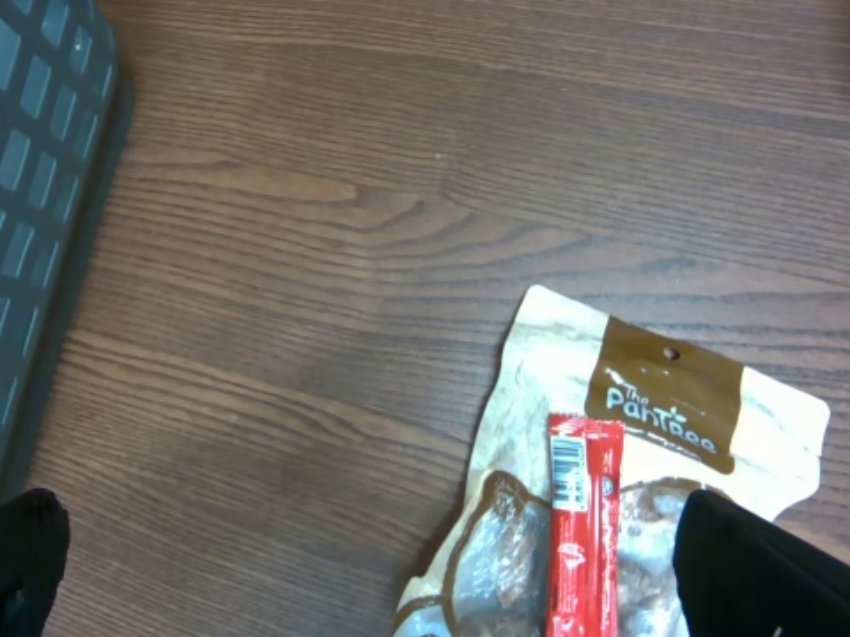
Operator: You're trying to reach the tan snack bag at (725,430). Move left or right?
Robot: right
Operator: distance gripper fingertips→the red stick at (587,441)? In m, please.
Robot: 0.195 meters
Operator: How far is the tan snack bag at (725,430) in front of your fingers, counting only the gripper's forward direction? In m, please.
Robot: 0.150 meters
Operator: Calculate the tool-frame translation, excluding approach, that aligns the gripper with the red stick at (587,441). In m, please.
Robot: right 0.101 meters, down 0.092 meters
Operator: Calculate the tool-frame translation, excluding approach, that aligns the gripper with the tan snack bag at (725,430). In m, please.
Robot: right 0.171 meters, down 0.094 meters
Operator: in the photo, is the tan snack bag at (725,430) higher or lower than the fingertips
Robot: higher
